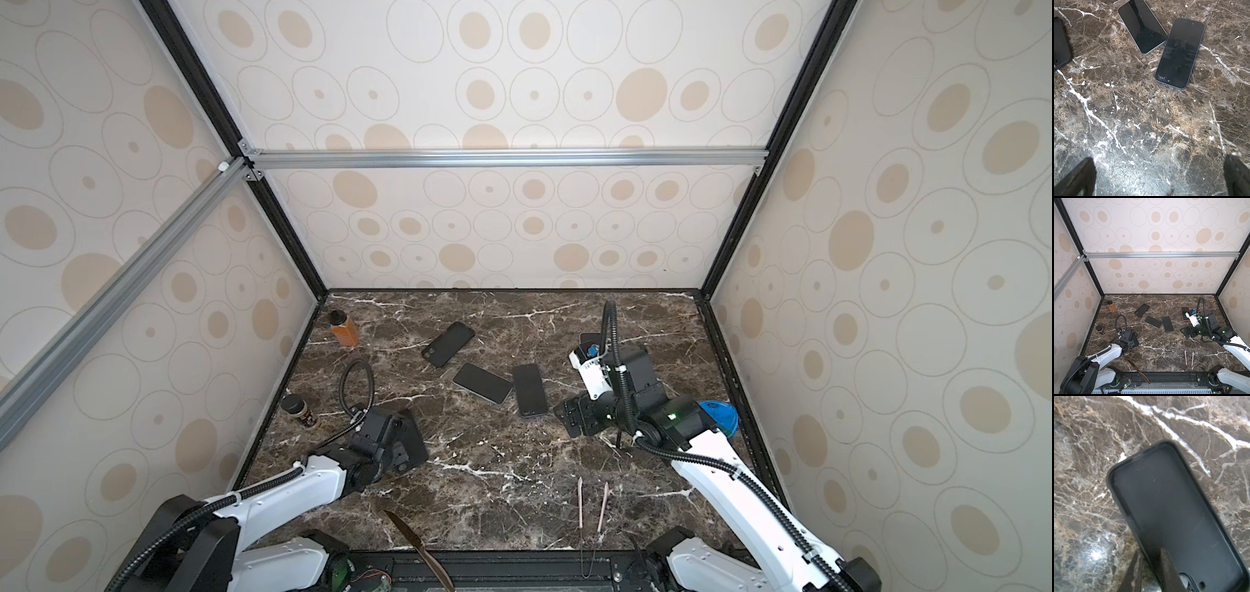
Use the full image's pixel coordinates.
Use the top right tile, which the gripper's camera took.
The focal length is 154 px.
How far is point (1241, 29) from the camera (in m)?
0.322
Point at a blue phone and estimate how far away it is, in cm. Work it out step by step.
Pixel: (1179, 53)
Endpoints: (1169, 85), (1191, 20)
Apparent span = √((1191 − 1169)² + (85 − 20)²) = 69 px
Real span ≈ 14.5 cm
Depth = focal length × real span ÷ apparent span = 154 × 14.5 ÷ 69 = 32.4 cm
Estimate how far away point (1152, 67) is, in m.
0.334
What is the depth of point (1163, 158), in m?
0.279
